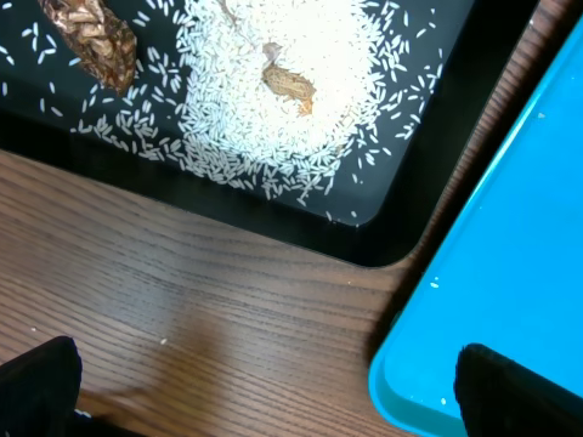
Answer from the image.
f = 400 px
Operator: which is deeper the spot at pixel (x=536, y=277) or the spot at pixel (x=256, y=177)
Robot: spot at pixel (x=536, y=277)
Operator: farther from camera: the spot at pixel (x=497, y=398) or the spot at pixel (x=130, y=333)?
Robot: spot at pixel (x=130, y=333)
Operator: What is the Euclidean distance between the spot at pixel (x=497, y=398) and the spot at pixel (x=355, y=200) (mm)? Number only.
Robot: 165
